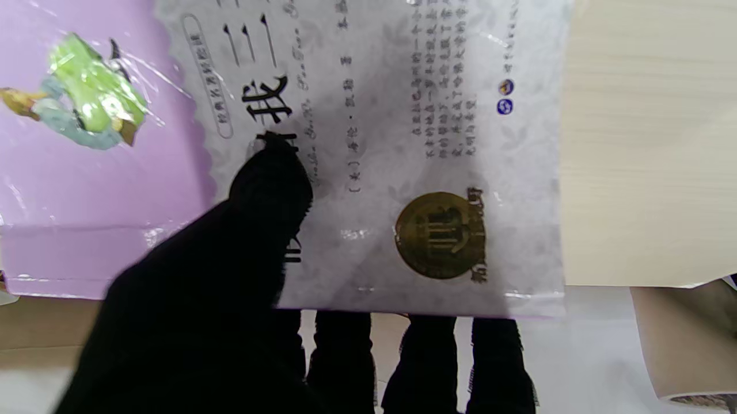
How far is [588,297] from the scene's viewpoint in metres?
0.461

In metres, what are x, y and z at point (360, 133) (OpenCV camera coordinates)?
(0.002, -0.027, 0.105)

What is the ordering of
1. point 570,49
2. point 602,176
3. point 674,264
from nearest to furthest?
1. point 570,49
2. point 602,176
3. point 674,264

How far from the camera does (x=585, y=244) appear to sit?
288mm

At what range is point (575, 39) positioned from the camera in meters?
0.124

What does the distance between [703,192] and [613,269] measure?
0.161 metres

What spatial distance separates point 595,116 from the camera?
158mm

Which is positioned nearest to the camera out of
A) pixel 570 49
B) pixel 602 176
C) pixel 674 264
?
pixel 570 49

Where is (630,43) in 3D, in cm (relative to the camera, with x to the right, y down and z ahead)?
(11.2, -6.9, 12.5)

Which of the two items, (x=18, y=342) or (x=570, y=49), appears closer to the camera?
(x=570, y=49)

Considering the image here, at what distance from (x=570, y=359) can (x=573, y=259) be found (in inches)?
7.78

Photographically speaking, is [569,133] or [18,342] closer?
[569,133]

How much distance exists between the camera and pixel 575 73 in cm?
13.8

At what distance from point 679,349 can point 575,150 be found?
434 millimetres

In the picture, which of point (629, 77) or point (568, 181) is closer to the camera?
point (629, 77)

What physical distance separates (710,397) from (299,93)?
0.597m

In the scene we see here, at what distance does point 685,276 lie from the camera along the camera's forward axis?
353mm

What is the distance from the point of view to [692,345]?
406mm

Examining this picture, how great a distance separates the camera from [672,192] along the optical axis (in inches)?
8.39

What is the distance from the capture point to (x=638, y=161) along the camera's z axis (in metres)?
0.186

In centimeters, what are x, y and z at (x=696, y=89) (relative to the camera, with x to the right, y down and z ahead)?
(15.9, -5.7, 14.2)

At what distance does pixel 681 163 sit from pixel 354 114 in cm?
21.4
